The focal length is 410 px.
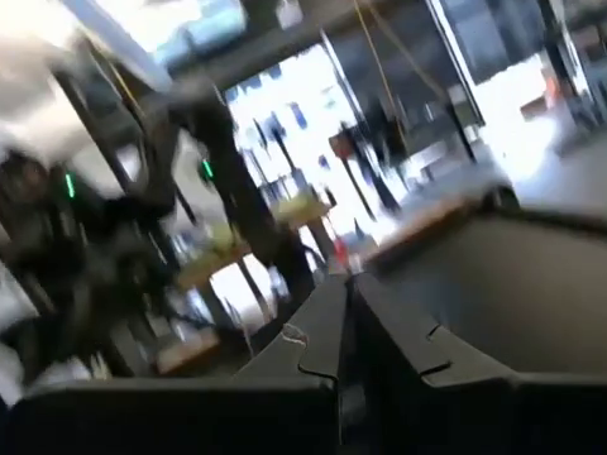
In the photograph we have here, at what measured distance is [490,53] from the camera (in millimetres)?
3350

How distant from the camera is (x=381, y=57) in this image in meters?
3.318

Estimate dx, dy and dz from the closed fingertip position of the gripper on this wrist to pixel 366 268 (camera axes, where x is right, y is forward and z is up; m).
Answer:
(0.096, 0.614, -0.054)

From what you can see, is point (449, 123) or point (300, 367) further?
point (449, 123)

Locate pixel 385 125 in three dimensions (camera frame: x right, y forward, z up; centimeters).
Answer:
(66.9, 333.6, 83.3)

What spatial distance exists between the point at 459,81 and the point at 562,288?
3358mm

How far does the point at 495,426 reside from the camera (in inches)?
1.60

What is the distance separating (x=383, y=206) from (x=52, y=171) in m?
3.005

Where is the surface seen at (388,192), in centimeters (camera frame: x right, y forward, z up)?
(68.6, 327.4, 27.9)

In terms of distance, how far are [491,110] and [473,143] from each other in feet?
1.003

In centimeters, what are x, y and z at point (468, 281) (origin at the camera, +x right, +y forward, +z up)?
(21.8, 53.3, -7.1)

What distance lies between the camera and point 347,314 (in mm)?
85

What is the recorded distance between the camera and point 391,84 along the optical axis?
3344mm

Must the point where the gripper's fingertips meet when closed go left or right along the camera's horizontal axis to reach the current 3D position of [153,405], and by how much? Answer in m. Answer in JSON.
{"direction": "left", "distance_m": 0.027}

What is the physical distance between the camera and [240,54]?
333.4 centimetres

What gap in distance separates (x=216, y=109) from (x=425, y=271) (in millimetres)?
417

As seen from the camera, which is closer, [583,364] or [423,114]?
[583,364]

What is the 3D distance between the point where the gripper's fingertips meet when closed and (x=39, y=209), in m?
0.388

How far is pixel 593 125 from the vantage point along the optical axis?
9.373 ft

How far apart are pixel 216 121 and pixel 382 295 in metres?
0.623

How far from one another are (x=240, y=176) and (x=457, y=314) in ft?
1.307

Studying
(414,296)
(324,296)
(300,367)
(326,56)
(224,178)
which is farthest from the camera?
(326,56)

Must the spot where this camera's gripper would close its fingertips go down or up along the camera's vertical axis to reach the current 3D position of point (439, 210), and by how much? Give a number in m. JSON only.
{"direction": "up", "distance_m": 0.051}

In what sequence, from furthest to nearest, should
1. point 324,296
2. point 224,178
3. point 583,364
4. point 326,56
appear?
point 326,56
point 224,178
point 583,364
point 324,296

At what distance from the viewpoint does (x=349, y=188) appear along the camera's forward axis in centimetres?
332.2

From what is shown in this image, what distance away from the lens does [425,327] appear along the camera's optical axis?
7.3 centimetres
